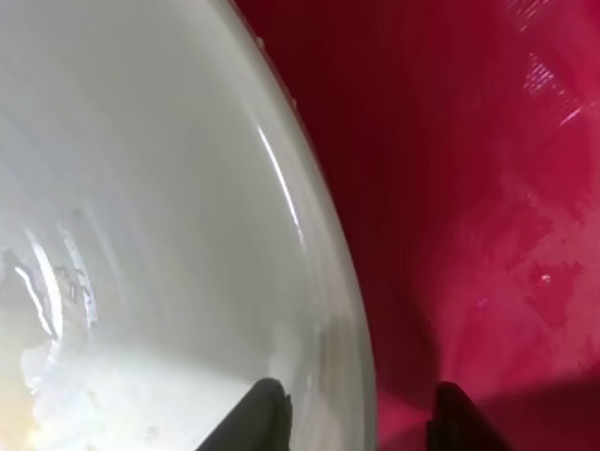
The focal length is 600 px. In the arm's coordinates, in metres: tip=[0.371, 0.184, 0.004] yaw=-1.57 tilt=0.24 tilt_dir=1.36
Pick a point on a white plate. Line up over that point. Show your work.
White plate: pixel (57, 249)
Going straight down, the gripper lands at: (360, 387)
Gap right in the picture ≈ -0.052 m
Gap up in the picture ≈ 0.021 m
Picture right, in the arm's axes = (cos(yaw), sin(yaw)) = (cos(-1.57), sin(-1.57)) = (0.001, -1.000)
Picture up, in the arm's axes = (-sin(yaw), cos(yaw)) = (1.000, 0.001)
Move = gap right * picture right + gap up * picture up = -0.052 * (0.001, -1.000) + 0.021 * (1.000, 0.001) = (0.021, 0.052) m
Target = tip + move = (0.371, 0.184) + (0.021, 0.052) = (0.392, 0.236) m
Distance to move = sqrt(0.021^2 + 0.052^2) = 0.056 m
Lined up already (within 0.02 m)? 0.056 >= 0.02, so no
